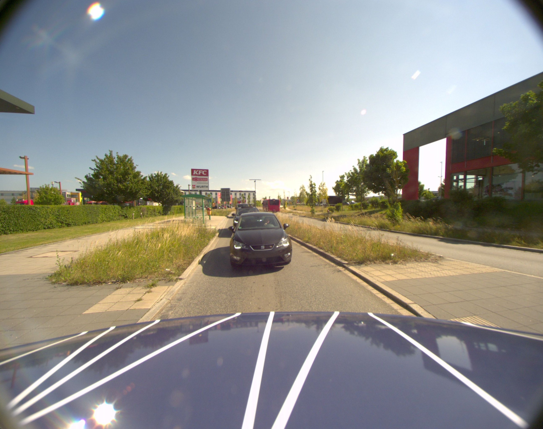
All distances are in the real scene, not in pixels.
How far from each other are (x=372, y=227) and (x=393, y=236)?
10.6 ft

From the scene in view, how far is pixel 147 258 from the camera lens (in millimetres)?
5132

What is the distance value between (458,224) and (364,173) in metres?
10.5

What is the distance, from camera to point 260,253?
456 centimetres

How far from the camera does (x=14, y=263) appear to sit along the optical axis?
552 centimetres

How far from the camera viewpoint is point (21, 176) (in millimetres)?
14896

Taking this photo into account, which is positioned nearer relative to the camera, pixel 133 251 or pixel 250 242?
pixel 250 242

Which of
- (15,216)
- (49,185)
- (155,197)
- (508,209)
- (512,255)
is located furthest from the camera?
(49,185)

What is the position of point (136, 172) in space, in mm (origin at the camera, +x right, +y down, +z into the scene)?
(-13697, -4399, 19231)

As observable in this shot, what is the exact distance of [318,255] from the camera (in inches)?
246

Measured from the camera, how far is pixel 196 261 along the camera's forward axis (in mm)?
6009

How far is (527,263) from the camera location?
18.4 ft

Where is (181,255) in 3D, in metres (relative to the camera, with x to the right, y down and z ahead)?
(-2.77, 1.17, 5.79)

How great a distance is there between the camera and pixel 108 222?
1628 cm

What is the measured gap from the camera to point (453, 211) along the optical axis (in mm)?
16577

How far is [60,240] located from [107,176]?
11701 mm

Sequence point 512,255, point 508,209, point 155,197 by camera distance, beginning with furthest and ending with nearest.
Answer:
point 155,197
point 508,209
point 512,255

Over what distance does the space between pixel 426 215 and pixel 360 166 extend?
13.1 m

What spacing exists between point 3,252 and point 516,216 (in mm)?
26915

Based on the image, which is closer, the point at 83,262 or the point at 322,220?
the point at 83,262

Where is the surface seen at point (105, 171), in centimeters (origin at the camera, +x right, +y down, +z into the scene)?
(-1519, -409, 1734)

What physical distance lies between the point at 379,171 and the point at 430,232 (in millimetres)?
13443
